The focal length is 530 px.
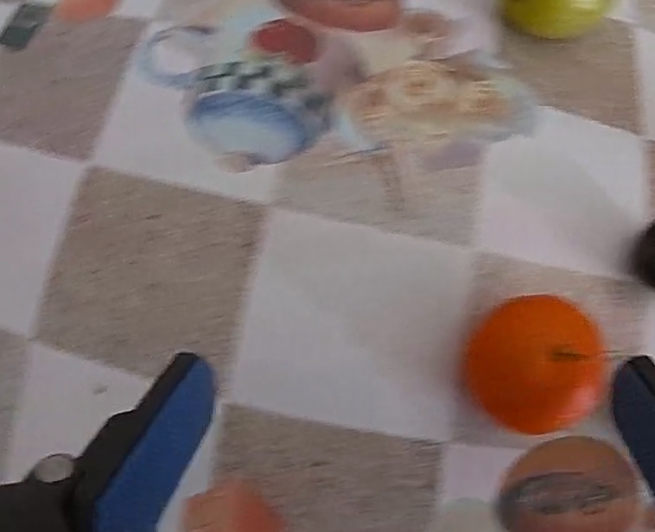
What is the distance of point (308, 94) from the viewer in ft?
0.576

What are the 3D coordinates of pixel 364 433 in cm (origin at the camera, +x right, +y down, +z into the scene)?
(1.0, 4.9, 15.0)

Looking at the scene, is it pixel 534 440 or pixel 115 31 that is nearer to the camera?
pixel 534 440

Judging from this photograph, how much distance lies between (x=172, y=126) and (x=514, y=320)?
125mm

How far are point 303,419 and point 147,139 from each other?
10.4cm

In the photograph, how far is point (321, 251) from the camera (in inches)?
6.43

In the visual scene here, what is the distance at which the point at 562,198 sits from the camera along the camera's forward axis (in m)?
0.171

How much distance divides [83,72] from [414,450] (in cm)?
17.4

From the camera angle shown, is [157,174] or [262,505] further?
[157,174]

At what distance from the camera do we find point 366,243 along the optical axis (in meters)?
0.165

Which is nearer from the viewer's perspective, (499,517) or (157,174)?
(499,517)

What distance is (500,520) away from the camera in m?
0.144

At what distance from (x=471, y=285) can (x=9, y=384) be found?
0.153 metres

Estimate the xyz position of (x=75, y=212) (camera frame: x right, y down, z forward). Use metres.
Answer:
(-0.085, -0.016, 0.163)

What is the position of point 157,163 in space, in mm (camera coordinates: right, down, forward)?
(-57, -32, 168)

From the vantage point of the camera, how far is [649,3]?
0.644 feet

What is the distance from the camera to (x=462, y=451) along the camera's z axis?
0.490 feet

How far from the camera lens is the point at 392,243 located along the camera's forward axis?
16.5 centimetres

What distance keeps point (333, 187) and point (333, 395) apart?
65 mm

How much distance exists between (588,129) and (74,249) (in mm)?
187

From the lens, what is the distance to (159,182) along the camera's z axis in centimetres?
16.7
